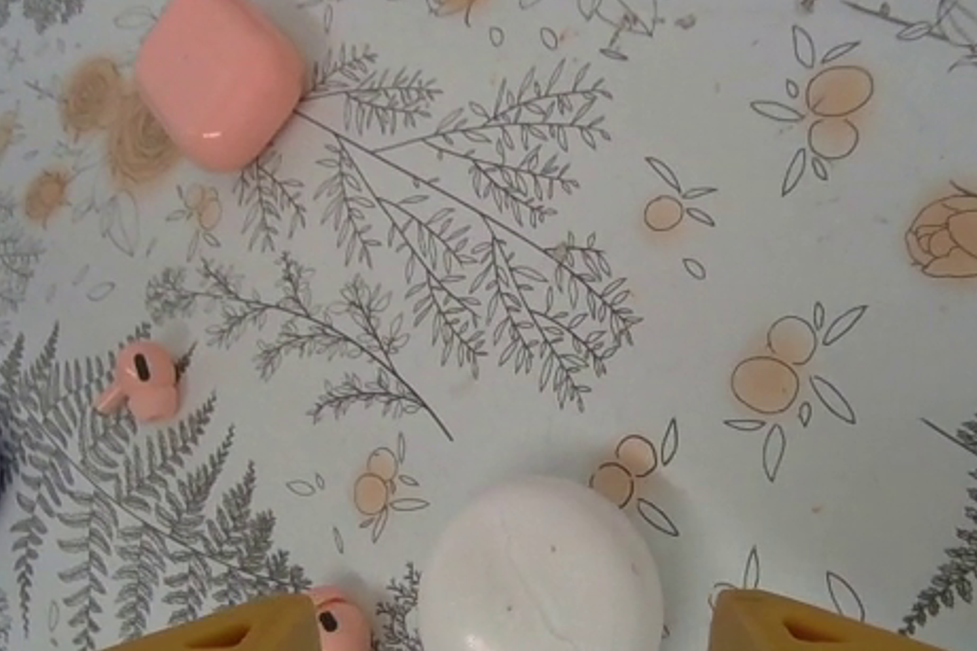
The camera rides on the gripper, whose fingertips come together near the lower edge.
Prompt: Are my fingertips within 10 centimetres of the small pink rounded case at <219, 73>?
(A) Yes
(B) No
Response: B

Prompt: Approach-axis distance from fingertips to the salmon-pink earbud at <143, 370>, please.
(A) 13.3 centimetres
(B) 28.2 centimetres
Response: A

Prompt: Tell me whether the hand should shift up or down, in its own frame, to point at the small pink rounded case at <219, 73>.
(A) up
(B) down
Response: A

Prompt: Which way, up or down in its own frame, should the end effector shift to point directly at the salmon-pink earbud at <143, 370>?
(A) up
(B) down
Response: B

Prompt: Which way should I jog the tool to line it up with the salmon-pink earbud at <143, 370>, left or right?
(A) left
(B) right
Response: A

